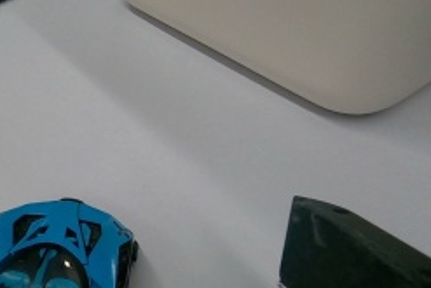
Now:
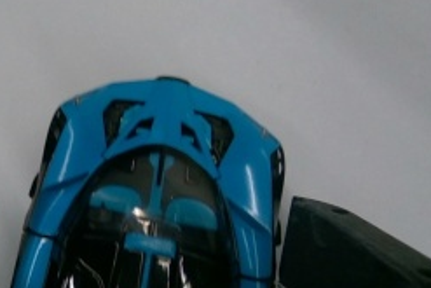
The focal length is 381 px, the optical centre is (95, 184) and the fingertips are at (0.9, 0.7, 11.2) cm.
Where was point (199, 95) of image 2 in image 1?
[86, 209]
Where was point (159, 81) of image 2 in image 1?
[60, 201]
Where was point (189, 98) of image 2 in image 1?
[77, 212]
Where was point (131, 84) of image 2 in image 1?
[39, 204]
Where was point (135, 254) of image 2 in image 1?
out of view
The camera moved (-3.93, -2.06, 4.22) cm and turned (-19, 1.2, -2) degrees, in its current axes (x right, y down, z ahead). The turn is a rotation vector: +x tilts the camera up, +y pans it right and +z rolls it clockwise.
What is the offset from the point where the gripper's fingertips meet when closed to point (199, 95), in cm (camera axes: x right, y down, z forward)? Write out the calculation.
Match in image 1: (86, 209)
Lens distortion: small
Corrected for the turn = (86, 209) rotated by (19, -1.2, 2) degrees = (79, 80)
Shift in x = 79 - 199 = -120 px
Pixels from centre = 79 - 95 = -16 px
Depth = (focal length * move right - pixels from centre * move ahead) / shift = (381 * (-3.93) - (-16) * 4.22) / (-120) = (-1497.33 - (-67.52)) / (-120) = -1429.81 / (-120) = 11.9 cm
Right of the camera = (x - centre x) * depth / focal length = (199 - 95) * 11.9 / 381 = 3.2 cm
Down from the camera = (y - centre y) * depth / focal length = (95 - 184) * 11.9 / 381 = -2.8 cm
Offset = (right, down, depth) - fingertips = (3.2, -2.8, 11.9) - (0.9, 0.7, 11.2) = (2.3, -3.5, 0.7) cm
Between the fingers? no
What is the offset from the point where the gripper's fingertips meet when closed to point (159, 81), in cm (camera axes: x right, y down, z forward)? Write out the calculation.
Match in image 1: (60, 201)
Lens distortion: small
Corrected for the turn = (60, 201) rotated by (19, -1.2, 2) degrees = (52, 70)
Shift in x = 52 - 159 = -107 px
Pixels from centre = 52 - 95 = -43 px
Depth = (focal length * move right - pixels from centre * move ahead) / shift = (381 * (-3.93) - (-43) * 4.22) / (-107) = (-1497.33 - (-181.46)) / (-107) = -1315.87 / (-107) = 12.3 cm
Right of the camera = (x - centre x) * depth / focal length = (159 - 95) * 12.3 / 381 = 2.1 cm
Down from the camera = (y - centre y) * depth / focal length = (81 - 184) * 12.3 / 381 = -3.3 cm
Offset = (right, down, depth) - fingertips = (2.1, -3.3, 12.3) - (0.9, 0.7, 11.2) = (1.2, -4.0, 1.1) cm
Between the fingers? no
